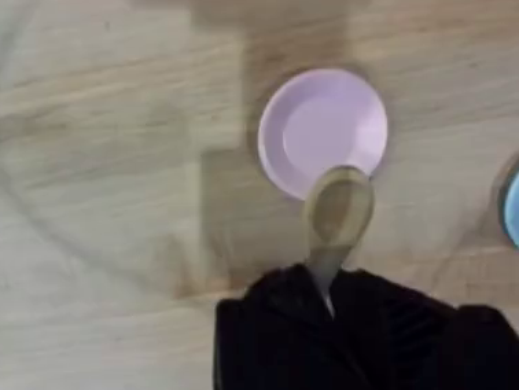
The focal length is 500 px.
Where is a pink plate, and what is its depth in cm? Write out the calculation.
Position in the image: (323, 122)
Endpoints: (258, 154), (383, 104)
Size in pixels = sqrt((383 - 258)^2 + (154 - 104)^2) = 135 px
Physical size: about 8.0 cm
Distance from the camera = focal length * physical size / size in pixels = 500 * 8.0 / 135 = 29.6 cm
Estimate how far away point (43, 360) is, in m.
0.365
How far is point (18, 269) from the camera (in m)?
0.342
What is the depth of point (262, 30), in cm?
29.6
